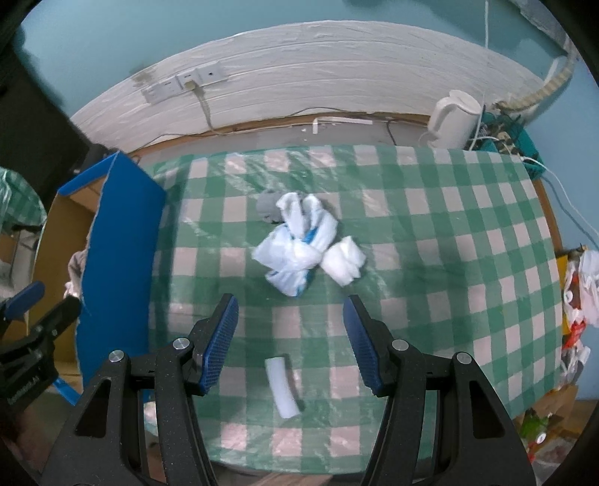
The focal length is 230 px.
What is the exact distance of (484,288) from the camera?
0.213 m

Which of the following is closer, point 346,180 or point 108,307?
point 108,307

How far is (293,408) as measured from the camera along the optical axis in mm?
191

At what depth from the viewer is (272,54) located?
21.43 inches

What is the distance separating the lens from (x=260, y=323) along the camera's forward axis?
0.790ft

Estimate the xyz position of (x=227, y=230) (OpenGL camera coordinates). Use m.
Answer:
(-0.076, 0.014, -0.278)

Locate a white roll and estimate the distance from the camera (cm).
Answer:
(283, 385), 20.7 cm

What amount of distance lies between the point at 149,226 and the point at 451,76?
3.191 ft

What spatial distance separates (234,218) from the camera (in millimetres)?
283

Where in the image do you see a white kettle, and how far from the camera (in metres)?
(453, 120), 0.510 metres

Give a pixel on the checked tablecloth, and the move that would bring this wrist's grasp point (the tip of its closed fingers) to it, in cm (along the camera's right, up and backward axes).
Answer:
(449,262), offset (19.7, 1.2, -10.6)

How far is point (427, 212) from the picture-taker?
10.16 inches

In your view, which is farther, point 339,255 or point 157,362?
point 339,255

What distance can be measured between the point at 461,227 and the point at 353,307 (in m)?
0.249

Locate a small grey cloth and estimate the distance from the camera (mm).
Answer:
(268, 209), 254 mm

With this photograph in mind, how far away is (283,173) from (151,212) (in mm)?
191

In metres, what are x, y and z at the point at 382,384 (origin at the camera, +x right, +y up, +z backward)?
(0.030, -0.047, -0.061)

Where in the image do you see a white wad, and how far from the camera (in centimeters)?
[344, 262], 22.9 centimeters

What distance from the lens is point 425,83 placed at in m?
0.566

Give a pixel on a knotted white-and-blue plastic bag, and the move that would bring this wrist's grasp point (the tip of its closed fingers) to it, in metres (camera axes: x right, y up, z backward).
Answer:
[296,247], offset (0.006, 0.031, -0.103)

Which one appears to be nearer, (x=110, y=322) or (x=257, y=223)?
(x=110, y=322)

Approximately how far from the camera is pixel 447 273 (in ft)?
0.760

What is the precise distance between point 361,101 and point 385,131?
14.6 centimetres
